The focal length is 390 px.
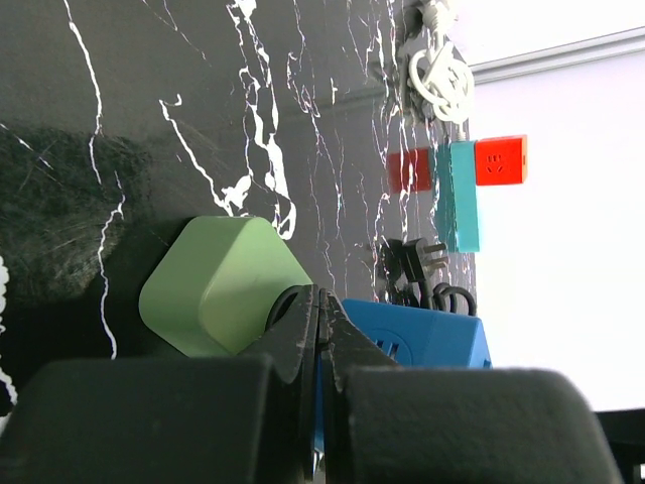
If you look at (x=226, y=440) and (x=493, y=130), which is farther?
(x=493, y=130)

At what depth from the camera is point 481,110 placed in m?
0.697

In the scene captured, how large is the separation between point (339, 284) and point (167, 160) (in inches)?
5.47

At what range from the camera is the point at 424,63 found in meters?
0.392

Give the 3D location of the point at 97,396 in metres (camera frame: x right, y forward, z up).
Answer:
(-0.019, 0.032, -0.012)

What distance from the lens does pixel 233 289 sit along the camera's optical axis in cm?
12.5

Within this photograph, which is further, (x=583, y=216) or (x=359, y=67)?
(x=583, y=216)

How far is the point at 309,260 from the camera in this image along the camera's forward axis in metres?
0.218

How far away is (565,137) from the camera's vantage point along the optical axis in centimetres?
64.6

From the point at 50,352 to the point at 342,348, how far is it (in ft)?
0.260

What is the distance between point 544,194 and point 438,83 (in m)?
0.399

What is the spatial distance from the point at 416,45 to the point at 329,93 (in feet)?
0.720

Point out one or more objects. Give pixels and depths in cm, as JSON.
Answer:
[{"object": "blue socket block", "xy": [418, 338], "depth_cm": 14.4}]

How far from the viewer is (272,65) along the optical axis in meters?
0.190

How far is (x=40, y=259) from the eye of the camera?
10.2cm

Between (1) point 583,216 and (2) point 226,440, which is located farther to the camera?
(1) point 583,216

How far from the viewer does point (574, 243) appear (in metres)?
0.667

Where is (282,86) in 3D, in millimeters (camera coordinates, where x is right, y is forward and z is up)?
(-21, 198, 80)
